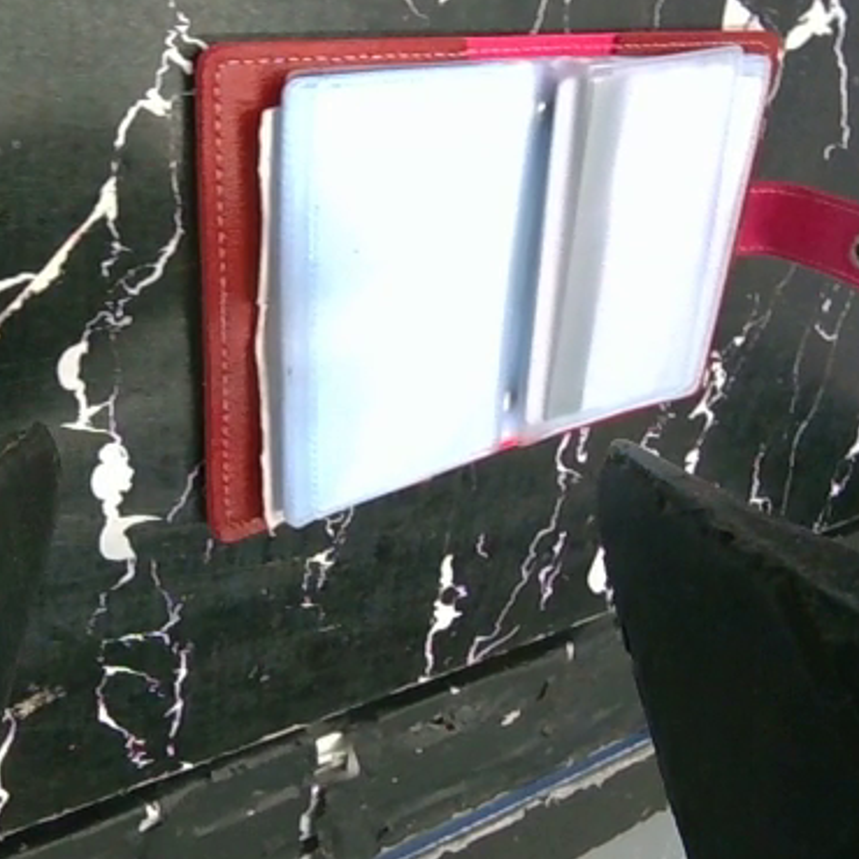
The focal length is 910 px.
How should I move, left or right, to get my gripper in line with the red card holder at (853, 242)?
That's right.

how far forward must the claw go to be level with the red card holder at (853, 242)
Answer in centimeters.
8.9cm ahead.

